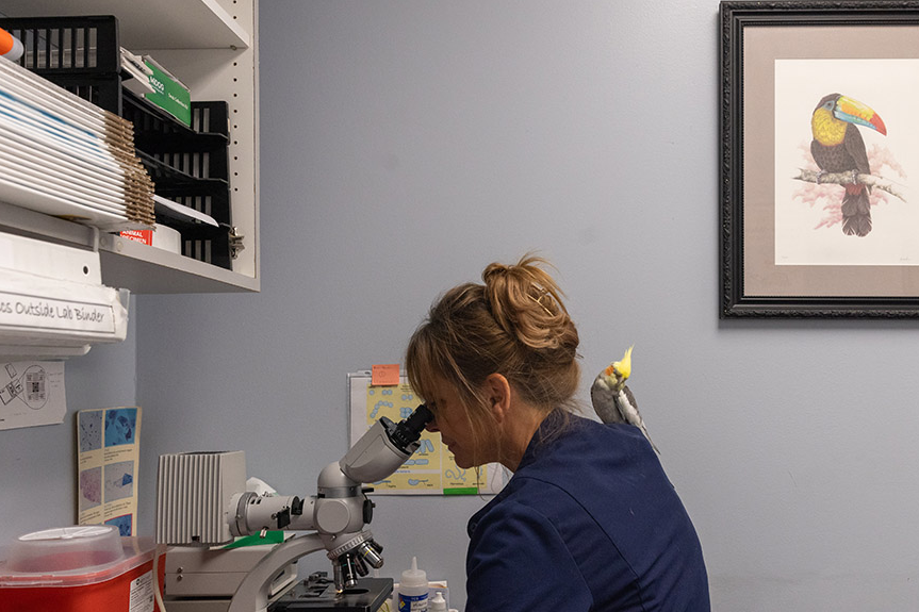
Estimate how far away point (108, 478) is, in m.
1.578
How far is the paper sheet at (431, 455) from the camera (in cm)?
172.7
